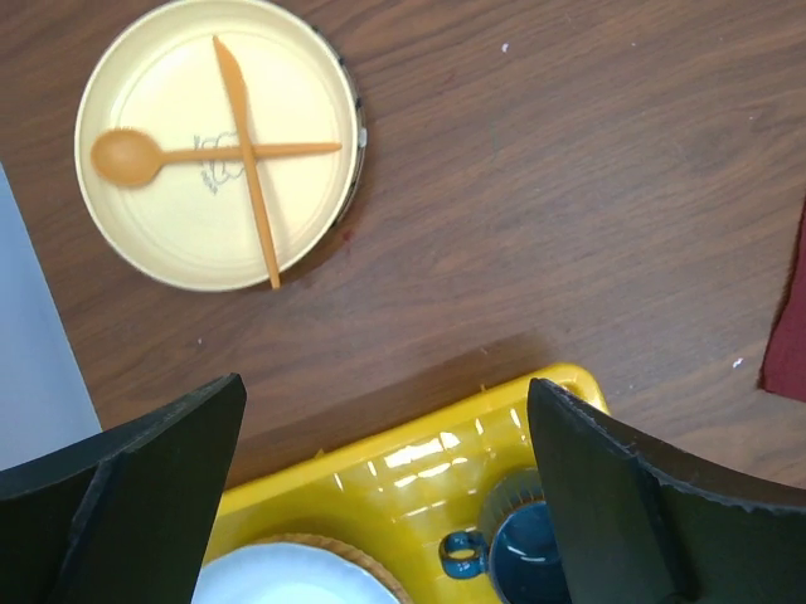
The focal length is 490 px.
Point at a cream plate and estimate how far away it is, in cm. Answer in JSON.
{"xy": [164, 239], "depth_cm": 35.9}
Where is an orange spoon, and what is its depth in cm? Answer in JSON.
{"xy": [126, 155], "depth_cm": 34.9}
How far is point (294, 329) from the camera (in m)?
0.364
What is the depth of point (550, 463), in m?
0.124
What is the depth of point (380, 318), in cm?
35.8
